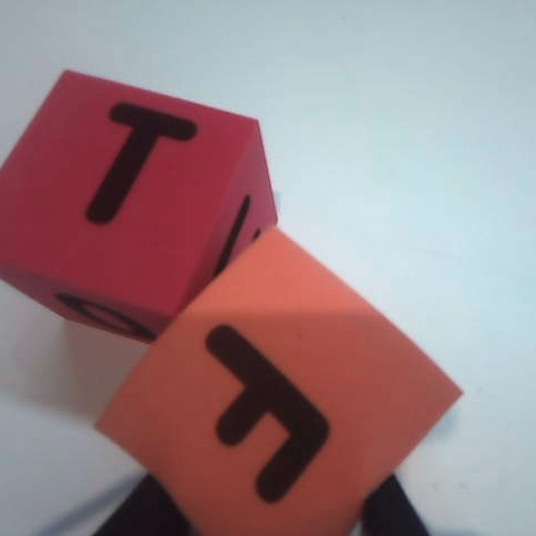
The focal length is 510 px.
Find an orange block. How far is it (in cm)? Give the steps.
Location: (280, 399)
Edge pixels: (187, 515), (365, 302)
Span in the image = sqrt((365 - 187)^2 + (515 - 302)^2) = 278 px
Real span ≈ 4.9 cm
Distance = focal length * real span / span in the image = 510 * 4.9 / 278 = 9.0 cm
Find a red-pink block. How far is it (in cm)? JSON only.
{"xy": [130, 190], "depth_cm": 11.0}
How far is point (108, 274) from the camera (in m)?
0.103
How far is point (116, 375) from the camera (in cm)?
14.5
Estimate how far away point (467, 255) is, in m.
0.159
